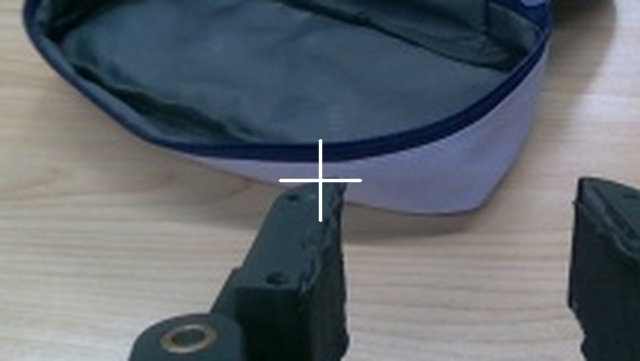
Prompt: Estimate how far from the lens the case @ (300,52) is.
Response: 0.30 metres

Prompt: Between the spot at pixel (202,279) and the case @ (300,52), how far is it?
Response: 0.12 metres

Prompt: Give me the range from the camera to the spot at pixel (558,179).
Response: 0.23 metres

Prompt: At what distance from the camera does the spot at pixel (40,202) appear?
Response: 0.27 metres

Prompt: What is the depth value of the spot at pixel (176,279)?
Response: 0.24 metres

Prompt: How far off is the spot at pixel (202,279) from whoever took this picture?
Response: 0.24 metres

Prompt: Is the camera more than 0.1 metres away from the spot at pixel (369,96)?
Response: yes

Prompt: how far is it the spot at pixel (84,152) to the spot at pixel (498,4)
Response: 0.19 metres

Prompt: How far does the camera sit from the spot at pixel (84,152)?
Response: 0.29 metres

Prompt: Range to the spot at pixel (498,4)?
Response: 0.26 metres

